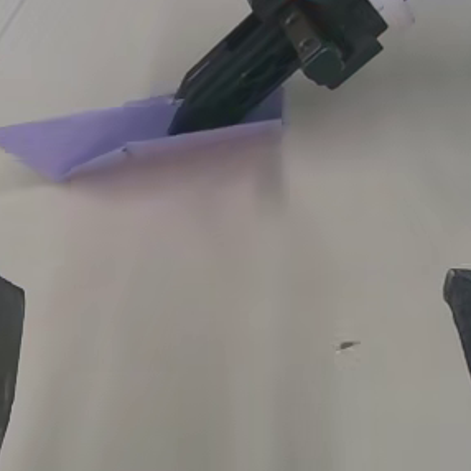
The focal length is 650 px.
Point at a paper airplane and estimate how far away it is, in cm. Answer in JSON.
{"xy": [129, 139], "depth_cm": 30.8}
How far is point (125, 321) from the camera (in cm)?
25.5
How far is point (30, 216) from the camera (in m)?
0.300
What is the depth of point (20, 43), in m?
0.407
